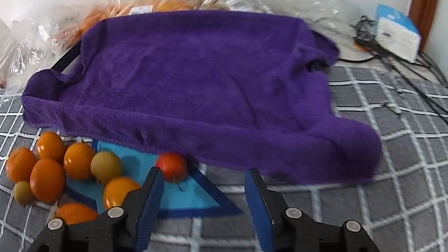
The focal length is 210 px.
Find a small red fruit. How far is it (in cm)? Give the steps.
Location: (171, 166)
Opposite edges: (155, 165), (187, 169)
Apparent size = sqrt((187 - 155)**2 + (169 - 165)**2) = 32 px
Physical size ~ 2.3 cm
Distance from the camera = focal length * physical size / apparent size = 210 * 2.3 / 32 = 15.1 cm
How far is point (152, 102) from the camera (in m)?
0.20
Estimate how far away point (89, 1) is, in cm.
40.7
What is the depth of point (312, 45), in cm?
19.7
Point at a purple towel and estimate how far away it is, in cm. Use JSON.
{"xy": [199, 78], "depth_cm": 21.9}
